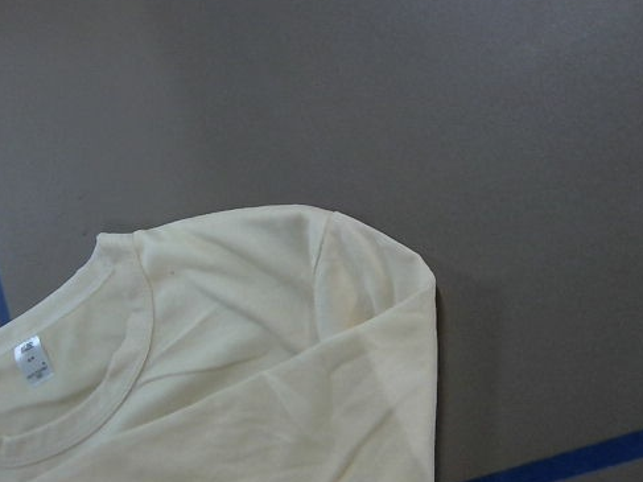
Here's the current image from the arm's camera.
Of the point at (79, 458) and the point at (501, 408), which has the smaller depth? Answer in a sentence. The point at (79, 458) and the point at (501, 408) differ in depth, and the closer of them is the point at (501, 408).
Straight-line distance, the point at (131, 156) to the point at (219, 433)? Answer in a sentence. Measured point to point, the point at (131, 156) and the point at (219, 433) are 15.4 cm apart.
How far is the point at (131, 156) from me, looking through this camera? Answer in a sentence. The image puts the point at (131, 156) at a depth of 33.6 cm.
